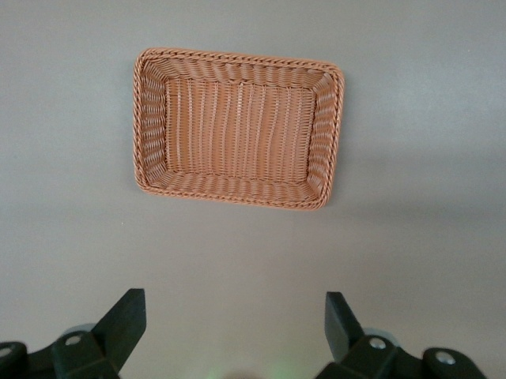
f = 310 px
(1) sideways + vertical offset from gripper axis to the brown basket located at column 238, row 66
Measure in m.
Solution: left 0.019 m, up 0.240 m
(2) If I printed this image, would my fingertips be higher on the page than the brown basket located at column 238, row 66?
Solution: no
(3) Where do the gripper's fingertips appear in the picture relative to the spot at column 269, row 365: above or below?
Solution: above
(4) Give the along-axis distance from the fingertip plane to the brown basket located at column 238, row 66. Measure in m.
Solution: approx. 0.363 m
